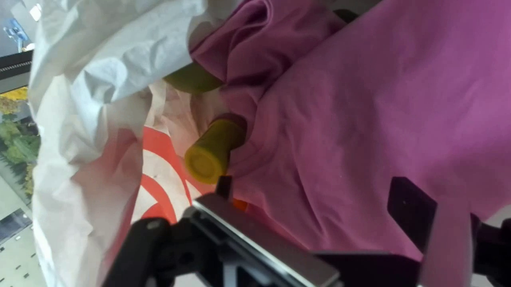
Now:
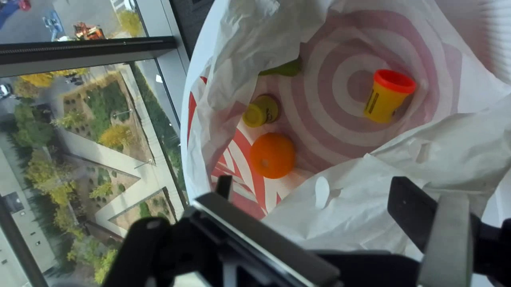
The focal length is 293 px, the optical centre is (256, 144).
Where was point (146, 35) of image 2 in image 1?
hidden
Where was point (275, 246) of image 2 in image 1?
on the gripper
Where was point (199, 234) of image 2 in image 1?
on the gripper
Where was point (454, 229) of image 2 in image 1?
on the gripper
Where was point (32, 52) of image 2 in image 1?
out of view
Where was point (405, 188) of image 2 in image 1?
on the gripper
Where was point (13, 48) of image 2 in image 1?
out of view
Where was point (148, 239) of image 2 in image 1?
on the gripper
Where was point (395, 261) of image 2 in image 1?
on the gripper
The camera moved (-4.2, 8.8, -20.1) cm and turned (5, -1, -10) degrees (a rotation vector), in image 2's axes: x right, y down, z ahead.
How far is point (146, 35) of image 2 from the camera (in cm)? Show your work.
Match in image 1: hidden, so can't triangulate
Depth: about 163.0 cm
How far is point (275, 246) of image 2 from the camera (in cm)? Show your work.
Match in image 1: it moves with the camera, so can't triangulate
Depth: about 8.6 cm
